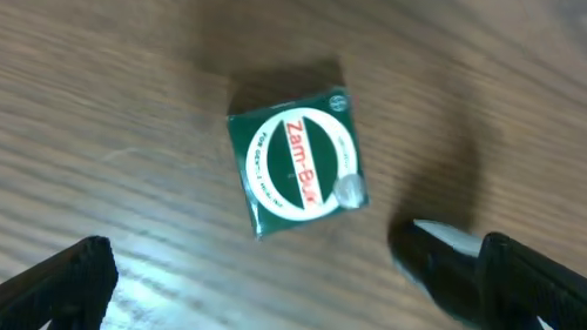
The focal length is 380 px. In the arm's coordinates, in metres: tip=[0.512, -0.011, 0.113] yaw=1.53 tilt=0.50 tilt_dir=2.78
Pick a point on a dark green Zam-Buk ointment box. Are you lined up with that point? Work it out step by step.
Dark green Zam-Buk ointment box: pixel (292, 136)
Where the gripper would land: (253, 190)
Offset right in the image ≈ 0.019 m
Offset up in the image ≈ 0.026 m
Image right, in the arm's axes = (cos(yaw), sin(yaw)) = (cos(1.53), sin(1.53)) = (0.041, 0.999)
Image up, in the arm's axes = (-sin(yaw), cos(yaw)) = (-0.999, 0.041)
Move = offset right * image right + offset up * image up = 0.019 * (0.041, 0.999) + 0.026 * (-0.999, 0.041) = (-0.025, 0.020) m
Target = tip + move = (0.512, -0.011) + (-0.025, 0.020) = (0.487, 0.009) m
Length of the move = sqrt((-0.025)^2 + 0.020^2) = 0.032 m
Lined up (within 0.02 m)? 0.032 >= 0.02, so no
